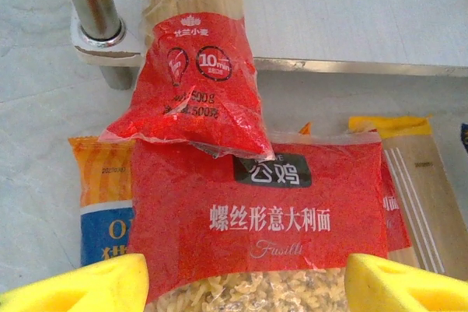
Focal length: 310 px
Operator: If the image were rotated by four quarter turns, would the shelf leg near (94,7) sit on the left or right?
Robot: left
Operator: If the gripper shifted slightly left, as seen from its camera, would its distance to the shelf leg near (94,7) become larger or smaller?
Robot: smaller
